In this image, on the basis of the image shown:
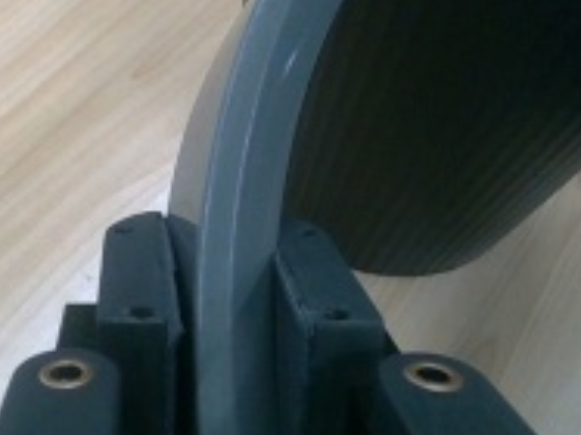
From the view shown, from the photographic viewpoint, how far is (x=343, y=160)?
0.34 meters

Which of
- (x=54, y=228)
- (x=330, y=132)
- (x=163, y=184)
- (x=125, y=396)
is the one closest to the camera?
(x=125, y=396)

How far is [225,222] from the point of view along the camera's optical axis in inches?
3.43

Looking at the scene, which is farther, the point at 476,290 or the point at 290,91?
the point at 476,290

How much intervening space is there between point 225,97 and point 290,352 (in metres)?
0.03

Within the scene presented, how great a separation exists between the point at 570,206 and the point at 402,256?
14.1 cm

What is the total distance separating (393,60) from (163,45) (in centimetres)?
26.3

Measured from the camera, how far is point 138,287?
0.273 ft

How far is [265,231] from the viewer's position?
0.09 metres

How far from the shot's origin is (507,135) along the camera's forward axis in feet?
1.01

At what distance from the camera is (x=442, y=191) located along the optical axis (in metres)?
0.35

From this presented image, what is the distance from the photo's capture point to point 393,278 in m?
0.43

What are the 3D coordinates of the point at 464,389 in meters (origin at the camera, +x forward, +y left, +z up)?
(0.074, -0.017, -0.018)

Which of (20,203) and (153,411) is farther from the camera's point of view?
(20,203)

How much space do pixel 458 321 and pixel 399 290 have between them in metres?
0.04

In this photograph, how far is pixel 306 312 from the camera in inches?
3.10

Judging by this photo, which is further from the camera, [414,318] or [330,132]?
[414,318]

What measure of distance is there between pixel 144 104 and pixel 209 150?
0.40 meters

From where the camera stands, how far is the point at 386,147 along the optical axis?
32.6cm

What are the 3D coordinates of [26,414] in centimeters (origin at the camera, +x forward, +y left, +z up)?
(6.1, 2.5, -1.9)

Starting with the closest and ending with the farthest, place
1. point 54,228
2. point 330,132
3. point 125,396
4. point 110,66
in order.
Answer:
point 125,396 < point 330,132 < point 54,228 < point 110,66

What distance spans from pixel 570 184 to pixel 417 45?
0.861 feet

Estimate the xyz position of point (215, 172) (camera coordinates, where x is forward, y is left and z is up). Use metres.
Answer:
(0.088, 0.010, 0.006)
